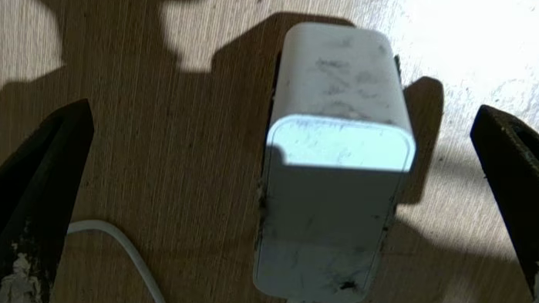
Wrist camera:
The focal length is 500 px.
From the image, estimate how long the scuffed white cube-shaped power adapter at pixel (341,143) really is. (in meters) 0.069 m
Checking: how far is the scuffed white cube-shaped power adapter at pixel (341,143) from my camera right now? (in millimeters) 98 mm
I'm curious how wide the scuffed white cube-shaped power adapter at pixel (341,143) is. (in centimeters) 2.8 cm
